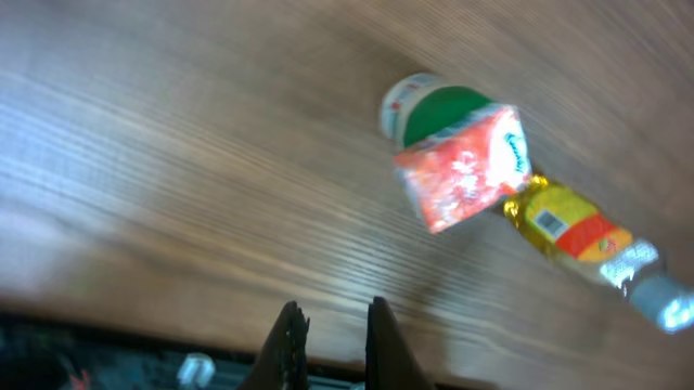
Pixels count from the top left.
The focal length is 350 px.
Could you check which is nearer to the camera, the bottle seen at column 575, row 230 or the spot at column 28, row 95? Reply in plain English.
Answer: Closer: the spot at column 28, row 95
Tell me how much more distant the spot at column 277, row 57 is than the packet seen at column 464, row 168. Reply in plain English.
Answer: The spot at column 277, row 57 sits 59 mm further back.
depth from camera for the spot at column 393, row 77
Reply in plain English.
Answer: About 284 mm.
Tell me the distance between the camera and the spot at column 585, row 249. Reply in plain English.
Answer: It's about 278 mm away.
Estimate the camera's range to the spot at column 439, row 215. Reply in plain English.
Answer: I'd say 214 mm.
How far is the bottle seen at column 575, row 230 located from the packet seen at column 464, row 168? Reply in plain English.
Answer: My estimate is 160 mm.
Please tell me the depth of the spot at column 596, row 184 as seen from the camera. Reply in plain English.
Answer: 379 mm.
